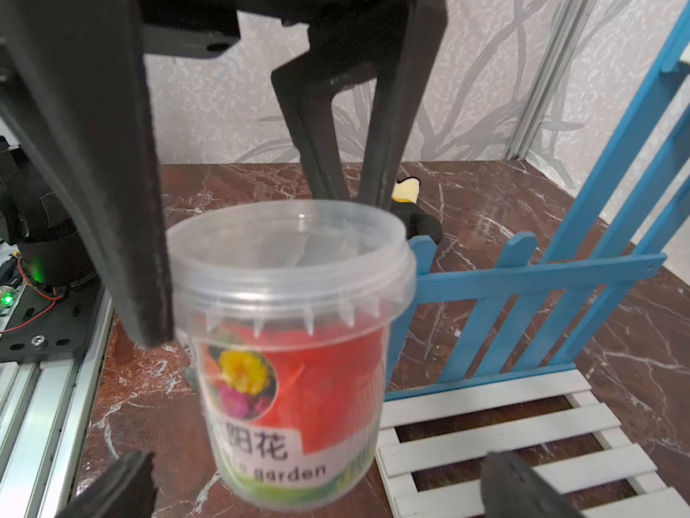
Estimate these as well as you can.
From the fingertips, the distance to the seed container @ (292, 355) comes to 3.4 centimeters.
